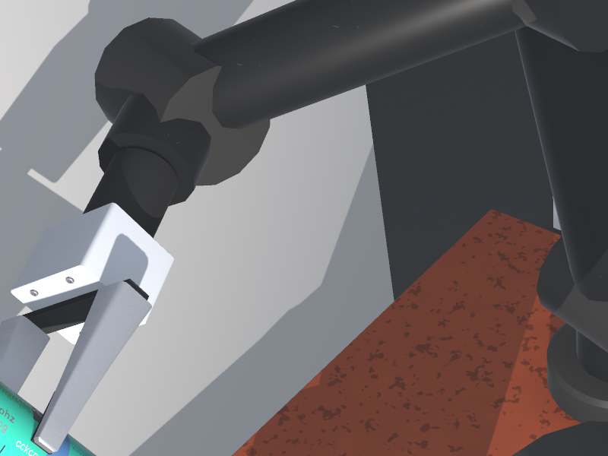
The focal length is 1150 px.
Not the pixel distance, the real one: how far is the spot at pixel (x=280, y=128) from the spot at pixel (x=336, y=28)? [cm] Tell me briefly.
Looks like 42.0 centimetres.
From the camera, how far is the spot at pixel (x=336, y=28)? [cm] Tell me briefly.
Estimated at 71.0 centimetres.
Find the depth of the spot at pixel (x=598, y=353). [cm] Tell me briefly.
About 90.9 centimetres.
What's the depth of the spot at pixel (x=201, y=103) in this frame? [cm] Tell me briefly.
Estimated at 75.2 centimetres.
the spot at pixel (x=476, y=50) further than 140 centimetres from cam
yes
